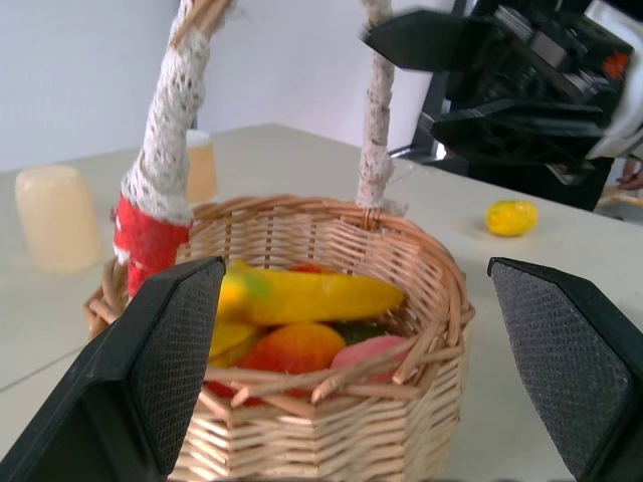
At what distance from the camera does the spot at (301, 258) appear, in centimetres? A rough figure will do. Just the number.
31
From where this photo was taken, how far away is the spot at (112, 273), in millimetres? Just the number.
195
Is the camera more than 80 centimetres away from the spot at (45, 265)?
no
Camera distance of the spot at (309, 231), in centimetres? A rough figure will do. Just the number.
31
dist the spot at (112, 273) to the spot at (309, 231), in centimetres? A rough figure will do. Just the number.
15
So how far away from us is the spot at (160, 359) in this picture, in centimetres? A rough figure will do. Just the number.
7
